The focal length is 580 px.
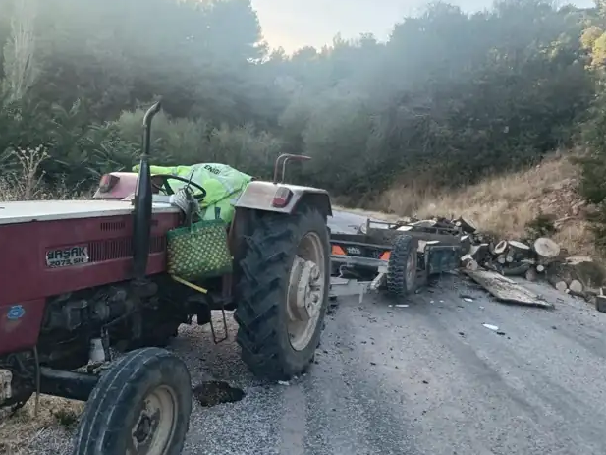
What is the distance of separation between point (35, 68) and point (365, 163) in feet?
46.8

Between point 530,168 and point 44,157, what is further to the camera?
point 530,168

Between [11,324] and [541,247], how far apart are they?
8.98 metres

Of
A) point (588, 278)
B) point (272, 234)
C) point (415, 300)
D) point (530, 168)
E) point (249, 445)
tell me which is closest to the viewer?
point (249, 445)

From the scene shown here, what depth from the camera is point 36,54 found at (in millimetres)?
20487

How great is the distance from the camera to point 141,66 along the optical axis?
25.1 meters

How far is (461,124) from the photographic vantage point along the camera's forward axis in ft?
80.1

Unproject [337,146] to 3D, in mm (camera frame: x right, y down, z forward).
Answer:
(1600, -3755, 27189)

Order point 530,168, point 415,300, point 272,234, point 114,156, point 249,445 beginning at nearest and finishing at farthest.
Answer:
point 249,445, point 272,234, point 415,300, point 114,156, point 530,168

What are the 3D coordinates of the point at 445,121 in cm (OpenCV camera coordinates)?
(603, -449, 2479)

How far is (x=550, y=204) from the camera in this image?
14500mm

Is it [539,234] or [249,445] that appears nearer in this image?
[249,445]

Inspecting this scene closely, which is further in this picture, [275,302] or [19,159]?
[19,159]

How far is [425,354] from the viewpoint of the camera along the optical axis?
503 cm

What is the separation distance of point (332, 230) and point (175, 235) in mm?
6756

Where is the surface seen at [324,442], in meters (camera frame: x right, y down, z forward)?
(0.12, 1.21, 3.23)

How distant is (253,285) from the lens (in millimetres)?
3643

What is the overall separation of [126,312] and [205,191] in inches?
41.2

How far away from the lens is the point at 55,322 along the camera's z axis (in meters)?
2.61

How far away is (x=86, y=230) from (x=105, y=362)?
75 centimetres

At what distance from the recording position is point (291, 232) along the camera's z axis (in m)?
3.84

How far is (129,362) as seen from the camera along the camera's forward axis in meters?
2.40

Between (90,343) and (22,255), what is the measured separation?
777mm
